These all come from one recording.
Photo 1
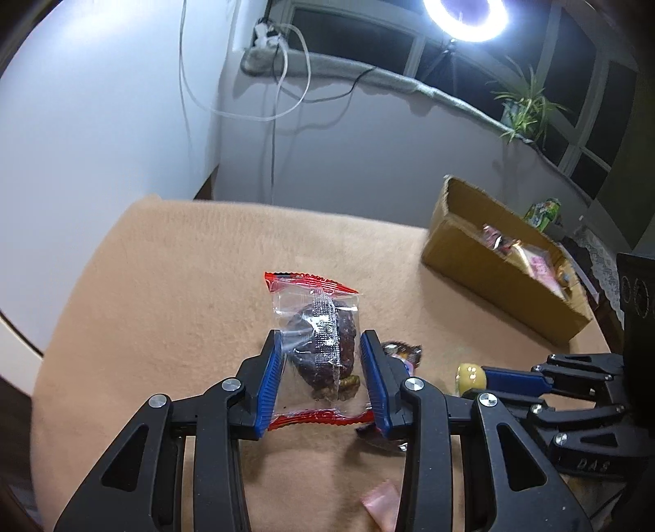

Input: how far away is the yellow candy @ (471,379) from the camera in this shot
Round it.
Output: It's 13 centimeters away.
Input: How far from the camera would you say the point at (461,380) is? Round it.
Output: About 13 centimeters.
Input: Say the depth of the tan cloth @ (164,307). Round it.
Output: Roughly 16 centimeters from the viewpoint.
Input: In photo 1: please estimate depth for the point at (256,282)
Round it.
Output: I'd estimate 20 centimeters.
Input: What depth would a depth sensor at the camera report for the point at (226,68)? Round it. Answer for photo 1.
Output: It's roughly 42 centimeters from the lens.
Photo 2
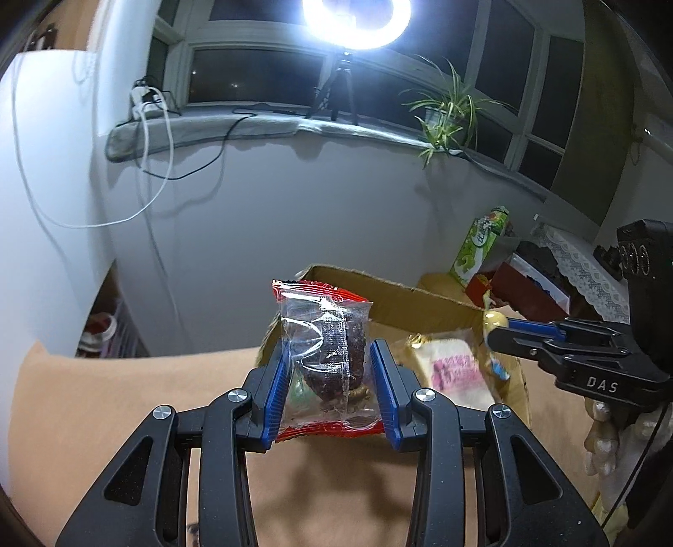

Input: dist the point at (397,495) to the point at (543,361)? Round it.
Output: Close to 17 centimeters.
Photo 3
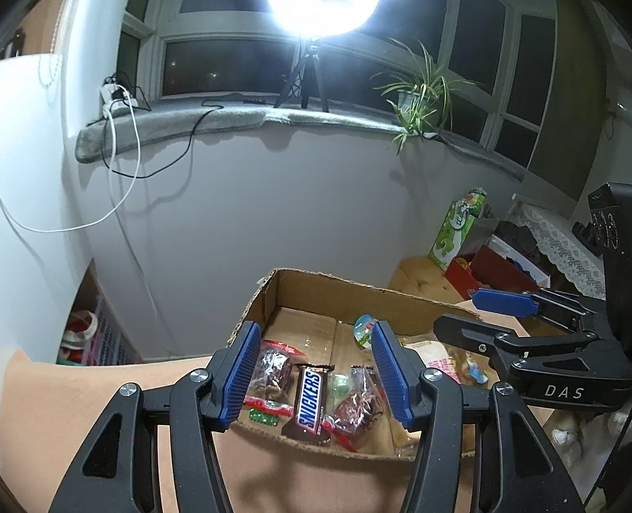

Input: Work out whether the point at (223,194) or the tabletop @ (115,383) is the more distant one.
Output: That would be the point at (223,194).
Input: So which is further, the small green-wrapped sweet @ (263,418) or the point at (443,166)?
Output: The point at (443,166) lies farther out.
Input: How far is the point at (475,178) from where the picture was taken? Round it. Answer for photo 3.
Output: 75 centimeters, roughly.
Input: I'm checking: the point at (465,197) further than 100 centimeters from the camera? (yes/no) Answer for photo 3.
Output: no
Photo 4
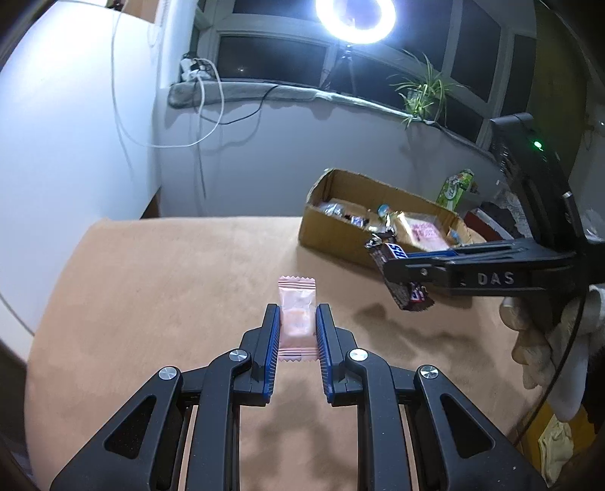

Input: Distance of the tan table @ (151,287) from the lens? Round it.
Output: About 22 centimeters from the camera.
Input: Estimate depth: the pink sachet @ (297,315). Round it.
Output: About 12 centimeters from the camera.
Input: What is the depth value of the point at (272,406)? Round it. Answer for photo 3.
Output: The point at (272,406) sits about 18 centimeters away.
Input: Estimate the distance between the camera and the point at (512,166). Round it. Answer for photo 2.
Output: Depth: 159 centimeters.
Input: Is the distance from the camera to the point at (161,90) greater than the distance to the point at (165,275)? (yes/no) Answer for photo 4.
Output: yes
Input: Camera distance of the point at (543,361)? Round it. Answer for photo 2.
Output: The point at (543,361) sits about 11 centimeters away.
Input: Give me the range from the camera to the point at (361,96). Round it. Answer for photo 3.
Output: Looks like 119 centimeters.
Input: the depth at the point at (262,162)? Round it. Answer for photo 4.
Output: 69 centimeters or so.
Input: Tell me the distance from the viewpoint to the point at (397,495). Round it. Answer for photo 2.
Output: About 16 centimeters.
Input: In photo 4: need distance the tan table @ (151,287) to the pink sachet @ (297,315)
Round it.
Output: Roughly 19 centimeters in a straight line.
